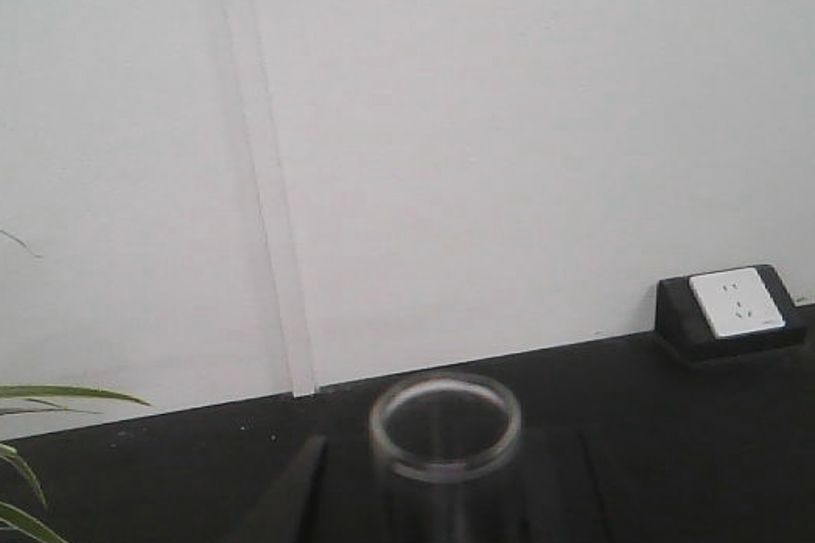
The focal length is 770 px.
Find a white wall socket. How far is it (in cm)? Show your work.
Location: (738, 305)
Opposite edges: (702, 308), (769, 295)
Span in the image = √((769 − 702)² + (308 − 295)²) = 68 px
Real span ≈ 8.3 cm
Distance from the camera = focal length × real span ÷ span in the image = 770 × 8.3 ÷ 68 = 94.0 cm
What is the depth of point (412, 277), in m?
0.842
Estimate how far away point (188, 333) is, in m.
0.804
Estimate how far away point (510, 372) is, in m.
0.870
